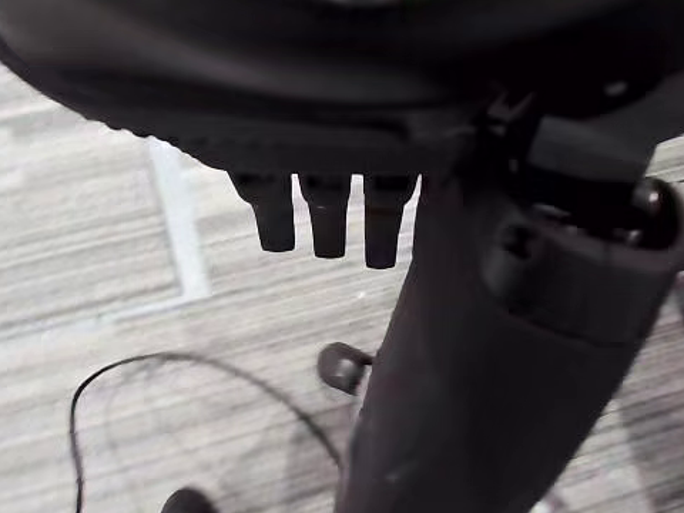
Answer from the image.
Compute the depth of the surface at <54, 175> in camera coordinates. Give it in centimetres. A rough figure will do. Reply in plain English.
The camera is separated from the surface at <54, 175> by 65 centimeters.

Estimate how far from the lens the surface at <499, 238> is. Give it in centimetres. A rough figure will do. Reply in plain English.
The surface at <499, 238> has a depth from the camera of 7 centimeters.

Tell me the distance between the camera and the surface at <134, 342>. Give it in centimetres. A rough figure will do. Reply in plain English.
The estimated depth of the surface at <134, 342> from the camera is 60 centimeters.

